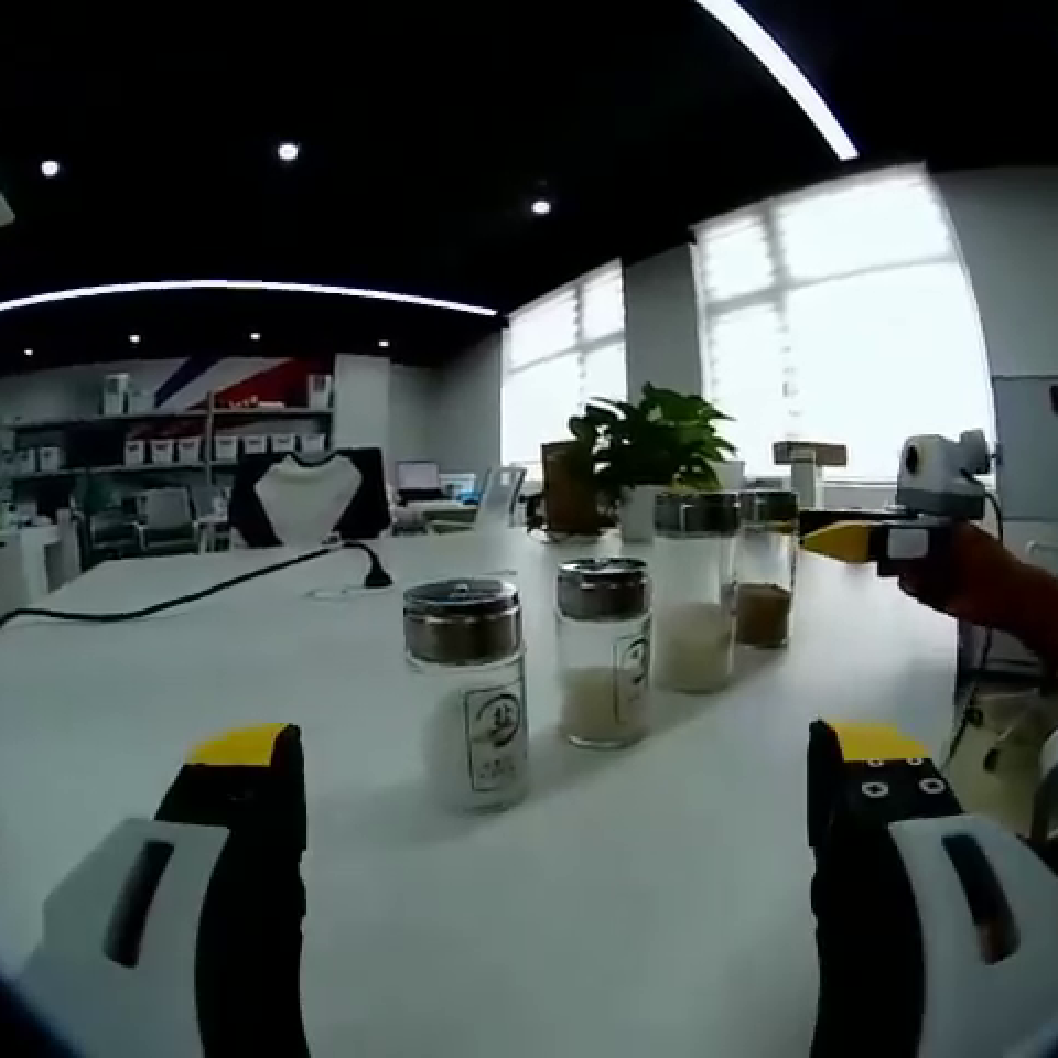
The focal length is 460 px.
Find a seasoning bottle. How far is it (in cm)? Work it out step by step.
Pixel: (600, 594)
Opposite edges: (558, 653), (649, 653)
Span in the image = 649 - 558 = 91 px
True span ~ 4.2 cm
Depth = focal length * true span / span in the image = 460 * 4.2 / 91 = 21.2 cm
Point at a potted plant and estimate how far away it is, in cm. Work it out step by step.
Pixel: (649, 446)
Opposite edges: (595, 484), (715, 409)
Span in the image = sqrt((715 - 595)**2 + (484 - 409)**2) = 142 px
True span ~ 32.7 cm
Depth = focal length * true span / span in the image = 460 * 32.7 / 142 = 105.9 cm
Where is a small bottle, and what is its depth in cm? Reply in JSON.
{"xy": [699, 523], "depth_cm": 25.6}
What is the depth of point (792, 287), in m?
2.133
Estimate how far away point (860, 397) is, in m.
1.930
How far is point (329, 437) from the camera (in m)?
4.523
